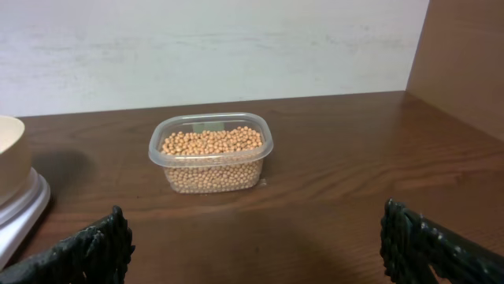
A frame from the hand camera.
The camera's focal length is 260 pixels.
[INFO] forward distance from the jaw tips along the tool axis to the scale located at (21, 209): 16 centimetres
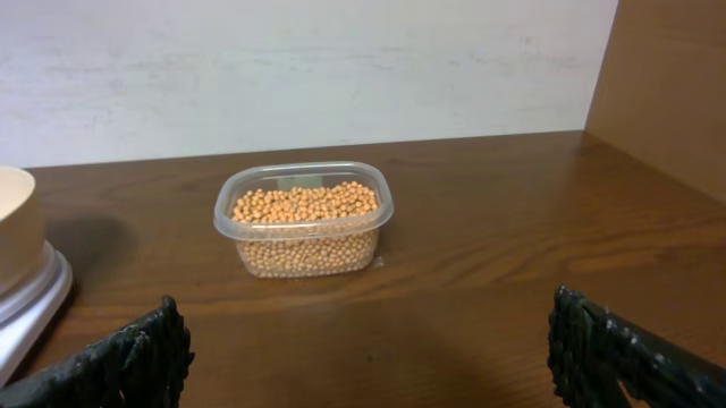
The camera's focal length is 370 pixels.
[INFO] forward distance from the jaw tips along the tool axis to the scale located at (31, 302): 16 centimetres
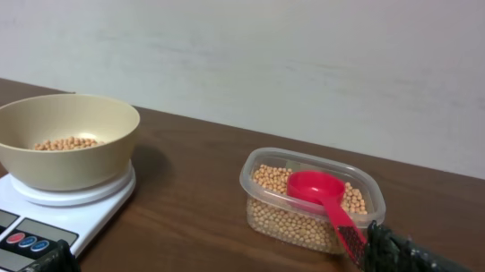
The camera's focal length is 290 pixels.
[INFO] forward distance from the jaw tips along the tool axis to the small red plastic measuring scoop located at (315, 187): 23 centimetres
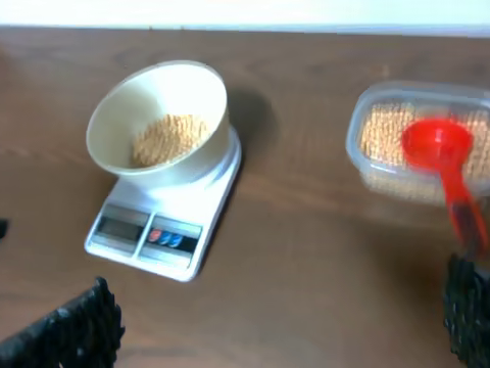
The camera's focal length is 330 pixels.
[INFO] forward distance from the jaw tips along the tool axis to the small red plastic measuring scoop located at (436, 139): 25 centimetres
